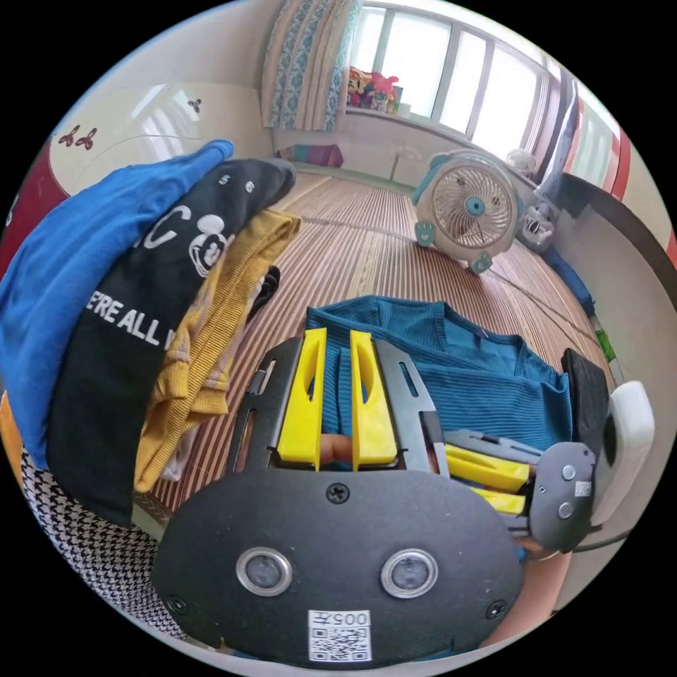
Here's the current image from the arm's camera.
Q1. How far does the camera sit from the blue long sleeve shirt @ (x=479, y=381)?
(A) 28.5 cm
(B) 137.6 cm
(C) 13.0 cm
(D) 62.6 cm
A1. (A)

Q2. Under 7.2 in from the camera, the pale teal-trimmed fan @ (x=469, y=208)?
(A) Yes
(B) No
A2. (B)

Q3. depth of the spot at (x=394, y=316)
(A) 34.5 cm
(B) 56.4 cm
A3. (A)

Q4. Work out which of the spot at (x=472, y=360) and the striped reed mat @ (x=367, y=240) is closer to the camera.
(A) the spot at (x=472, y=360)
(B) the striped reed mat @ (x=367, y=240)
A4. (A)

